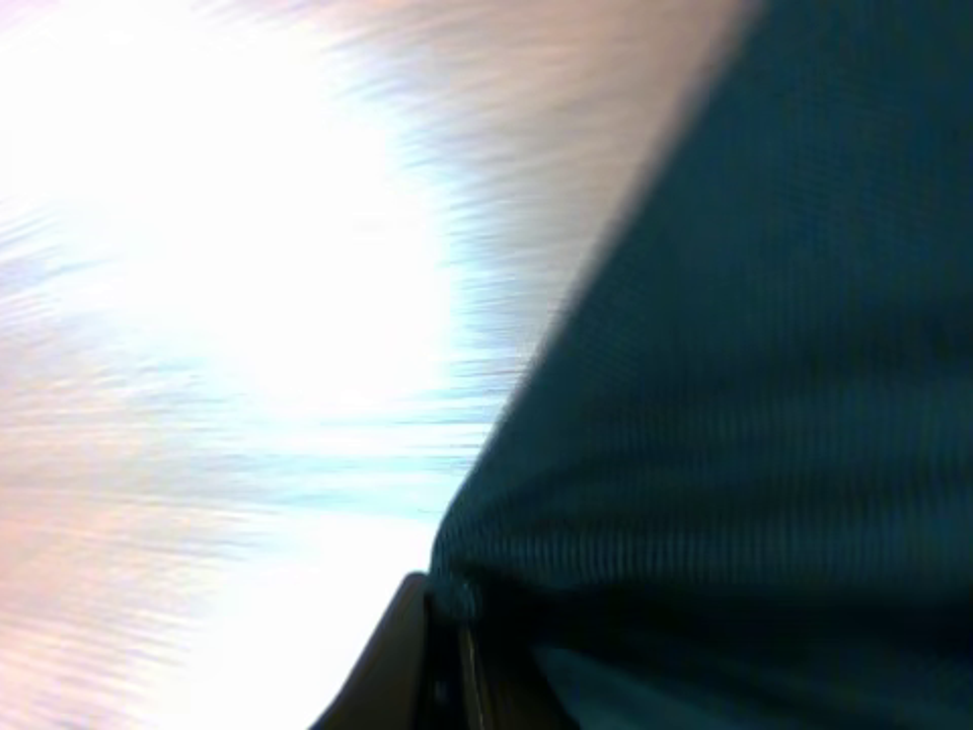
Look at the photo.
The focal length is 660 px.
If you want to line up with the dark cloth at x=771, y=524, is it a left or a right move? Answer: right
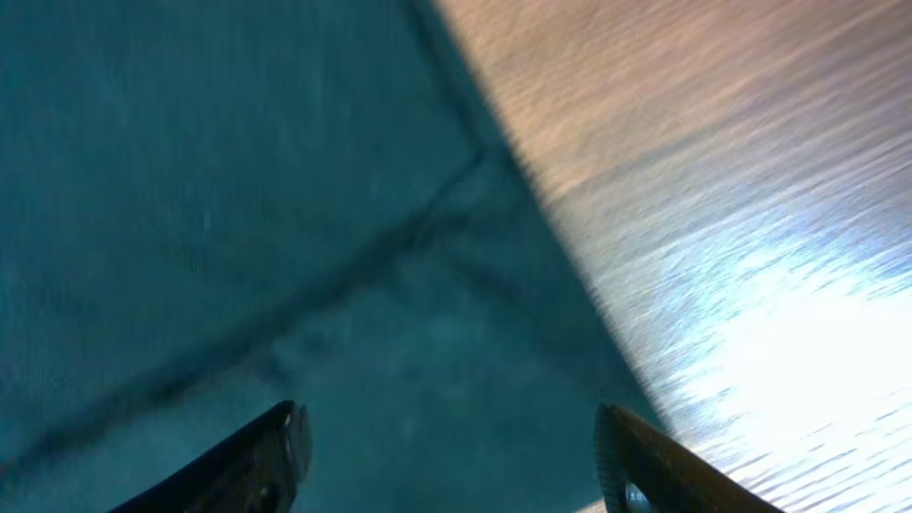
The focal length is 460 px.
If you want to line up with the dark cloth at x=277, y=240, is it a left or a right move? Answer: left
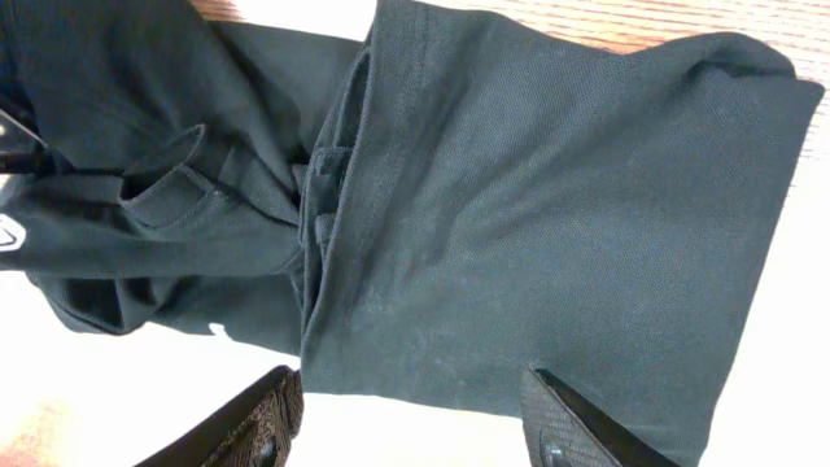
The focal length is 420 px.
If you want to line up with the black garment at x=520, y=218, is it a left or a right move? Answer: right
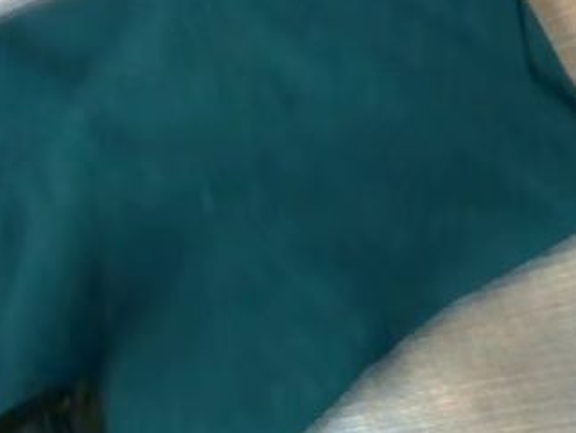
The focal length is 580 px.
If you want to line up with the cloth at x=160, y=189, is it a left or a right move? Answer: left
